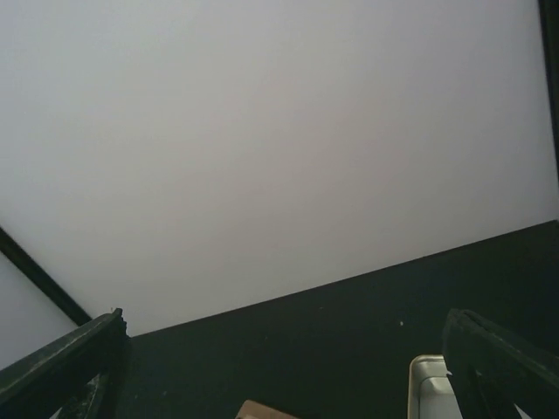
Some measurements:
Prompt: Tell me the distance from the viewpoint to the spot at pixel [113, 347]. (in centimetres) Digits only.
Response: 8.6

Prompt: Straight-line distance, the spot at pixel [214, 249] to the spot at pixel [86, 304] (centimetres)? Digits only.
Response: 46.7

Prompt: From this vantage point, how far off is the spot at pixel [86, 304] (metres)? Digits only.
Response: 0.972

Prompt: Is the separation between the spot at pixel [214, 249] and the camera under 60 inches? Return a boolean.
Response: True

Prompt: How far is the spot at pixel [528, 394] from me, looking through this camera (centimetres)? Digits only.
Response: 6.2

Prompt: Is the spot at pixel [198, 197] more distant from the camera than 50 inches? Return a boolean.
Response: False

